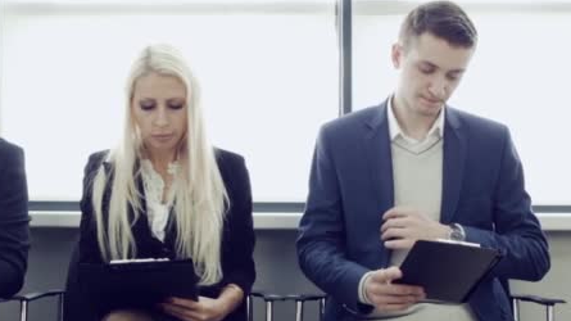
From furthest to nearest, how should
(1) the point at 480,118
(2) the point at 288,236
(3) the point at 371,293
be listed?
(2) the point at 288,236 → (1) the point at 480,118 → (3) the point at 371,293

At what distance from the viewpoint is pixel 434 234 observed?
211 centimetres

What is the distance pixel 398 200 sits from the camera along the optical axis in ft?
7.45

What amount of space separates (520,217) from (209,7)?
4.38 ft

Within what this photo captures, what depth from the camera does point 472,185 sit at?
227cm

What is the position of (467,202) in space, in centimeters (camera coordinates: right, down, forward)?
(48, 11, 226)

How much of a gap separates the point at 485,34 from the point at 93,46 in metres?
1.38

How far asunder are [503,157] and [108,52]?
4.73ft

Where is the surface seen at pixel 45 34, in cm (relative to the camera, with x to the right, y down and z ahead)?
(-86, -45, 299)

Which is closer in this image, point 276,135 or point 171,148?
point 171,148

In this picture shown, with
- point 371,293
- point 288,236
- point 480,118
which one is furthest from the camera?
point 288,236

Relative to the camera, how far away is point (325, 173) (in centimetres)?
232

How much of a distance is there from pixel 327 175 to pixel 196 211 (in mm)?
370

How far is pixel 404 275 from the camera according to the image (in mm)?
1916

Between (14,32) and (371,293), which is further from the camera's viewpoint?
(14,32)

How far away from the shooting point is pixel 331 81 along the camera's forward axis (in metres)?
2.96

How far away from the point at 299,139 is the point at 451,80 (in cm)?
84

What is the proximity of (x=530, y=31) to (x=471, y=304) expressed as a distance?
3.89ft

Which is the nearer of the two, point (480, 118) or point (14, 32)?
point (480, 118)

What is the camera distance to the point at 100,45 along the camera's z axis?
118 inches

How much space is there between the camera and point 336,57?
9.67 ft

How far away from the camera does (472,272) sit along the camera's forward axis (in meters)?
1.83

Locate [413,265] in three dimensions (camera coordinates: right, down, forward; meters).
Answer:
(0.28, 0.23, 1.87)
